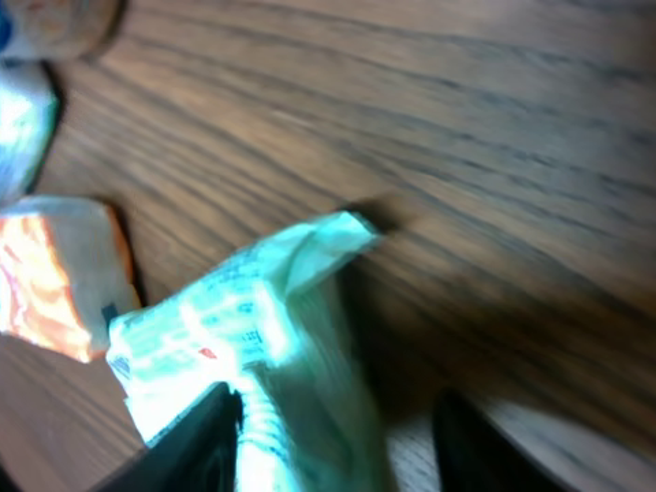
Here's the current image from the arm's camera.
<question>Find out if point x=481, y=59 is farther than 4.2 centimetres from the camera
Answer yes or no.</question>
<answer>Yes.</answer>
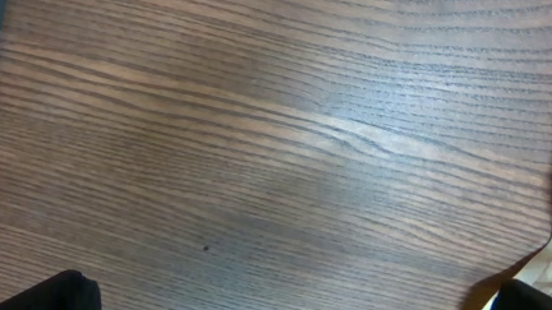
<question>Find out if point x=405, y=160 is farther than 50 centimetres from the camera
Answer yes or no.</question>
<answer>No.</answer>
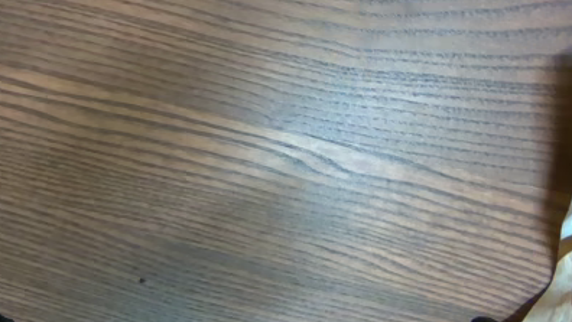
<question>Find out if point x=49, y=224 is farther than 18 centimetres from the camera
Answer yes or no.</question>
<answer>Yes.</answer>
